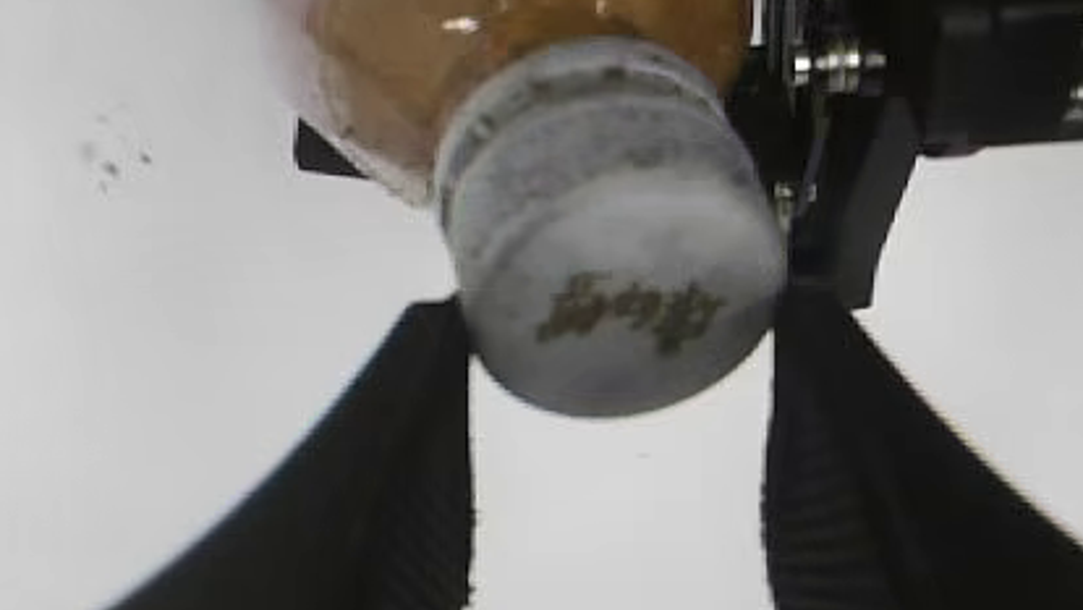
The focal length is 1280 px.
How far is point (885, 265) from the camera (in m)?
0.43
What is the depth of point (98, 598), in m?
0.43
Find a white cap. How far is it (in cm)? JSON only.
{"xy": [600, 205], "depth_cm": 11.0}
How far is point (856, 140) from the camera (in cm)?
18.4
